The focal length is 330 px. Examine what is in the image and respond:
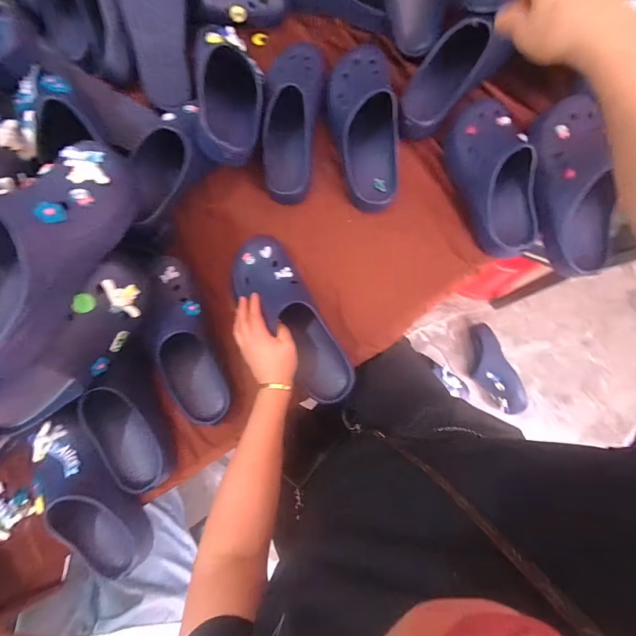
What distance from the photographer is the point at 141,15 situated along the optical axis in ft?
1.888

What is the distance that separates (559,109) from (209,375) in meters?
0.737

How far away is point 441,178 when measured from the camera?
61.4cm

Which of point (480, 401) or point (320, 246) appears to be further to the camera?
point (480, 401)

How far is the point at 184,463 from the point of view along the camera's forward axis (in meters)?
0.552

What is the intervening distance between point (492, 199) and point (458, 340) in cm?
76.7

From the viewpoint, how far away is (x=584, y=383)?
114.7cm

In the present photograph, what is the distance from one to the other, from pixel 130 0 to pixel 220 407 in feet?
2.304

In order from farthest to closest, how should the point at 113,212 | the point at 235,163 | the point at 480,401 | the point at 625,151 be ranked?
the point at 480,401 > the point at 235,163 > the point at 113,212 > the point at 625,151

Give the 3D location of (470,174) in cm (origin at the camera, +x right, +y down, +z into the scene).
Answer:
(26.2, -24.6, 57.2)

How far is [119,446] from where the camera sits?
0.538m

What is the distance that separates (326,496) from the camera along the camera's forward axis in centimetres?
50.3

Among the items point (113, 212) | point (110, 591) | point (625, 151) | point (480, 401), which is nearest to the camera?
point (625, 151)

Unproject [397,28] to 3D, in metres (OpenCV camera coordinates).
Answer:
(0.144, -0.525, 0.605)

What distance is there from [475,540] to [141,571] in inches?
25.24

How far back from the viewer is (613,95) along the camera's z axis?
27.2 cm

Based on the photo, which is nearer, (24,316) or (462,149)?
(24,316)

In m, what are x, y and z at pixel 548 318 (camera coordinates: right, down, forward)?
(0.806, 0.003, 1.171)

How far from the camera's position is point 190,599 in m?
0.338

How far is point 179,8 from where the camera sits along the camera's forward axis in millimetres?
597

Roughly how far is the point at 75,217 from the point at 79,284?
76mm

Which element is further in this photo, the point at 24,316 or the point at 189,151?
the point at 189,151

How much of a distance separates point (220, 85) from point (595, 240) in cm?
67.1
